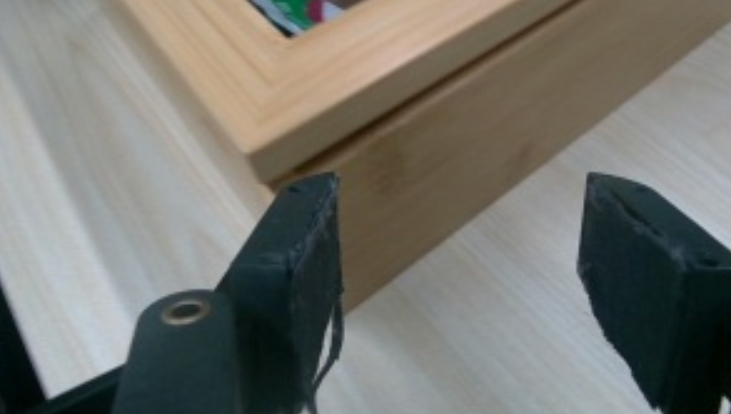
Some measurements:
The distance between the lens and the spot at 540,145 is 19.0 cm.
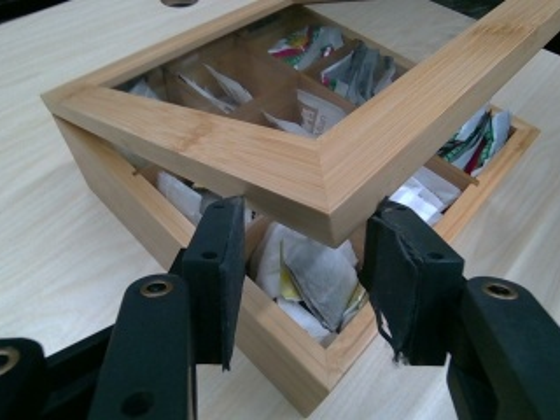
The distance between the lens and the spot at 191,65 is 28.4 cm.
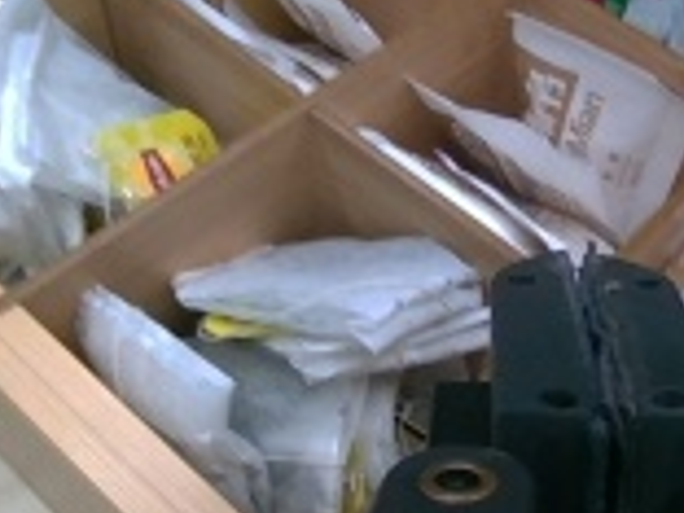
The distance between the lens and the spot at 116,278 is 18.4 cm.
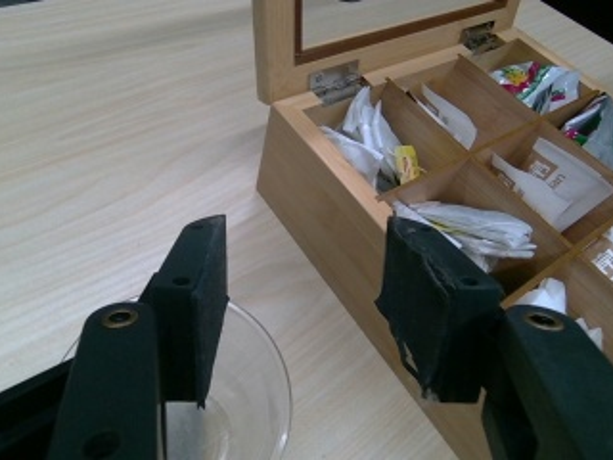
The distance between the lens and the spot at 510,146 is 26.1 cm.
